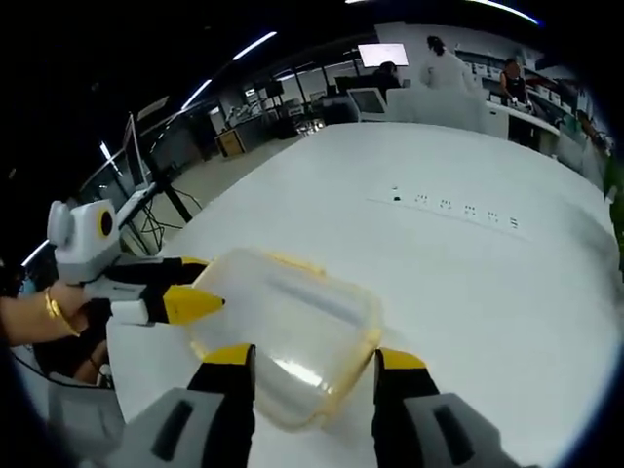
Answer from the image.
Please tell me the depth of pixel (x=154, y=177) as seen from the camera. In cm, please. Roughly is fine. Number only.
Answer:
46
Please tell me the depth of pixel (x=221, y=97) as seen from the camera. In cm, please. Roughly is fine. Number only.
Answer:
383
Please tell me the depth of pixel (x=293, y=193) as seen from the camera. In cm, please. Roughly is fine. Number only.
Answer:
42
